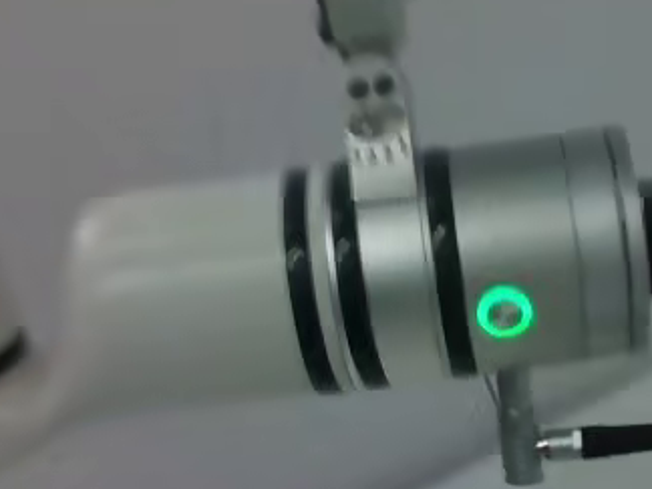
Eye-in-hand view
### Tell me how far it is between pixel [516, 61] and pixel [441, 7].
[A] 8.4 centimeters
[B] 4.3 centimeters
[C] 6.0 centimeters
[D] 3.0 centimeters
[C] 6.0 centimeters

### I want to know how far pixel [441, 7] is from the camera.
[A] 75.5 centimeters
[B] 45.1 centimeters
[A] 75.5 centimeters

### Along the viewing direction, how far away is pixel [284, 155]?
[A] 768.3 centimeters
[B] 354.8 centimeters
[C] 75.7 centimeters
[D] 163.8 centimeters
[C] 75.7 centimeters

### What depth does the camera see pixel [508, 61] at?
[A] 38.7 centimeters
[B] 153.6 centimeters
[C] 19.4 centimeters
[D] 77.1 centimeters
[D] 77.1 centimeters

### I'm checking: pixel [147, 69] further than 30 centimeters from the camera?
[A] Yes
[B] No
[A] Yes

### camera to pixel [516, 61] distance pls
[A] 280.1 centimeters
[B] 118.6 centimeters
[C] 182.3 centimeters
[D] 77.1 centimeters
[D] 77.1 centimeters

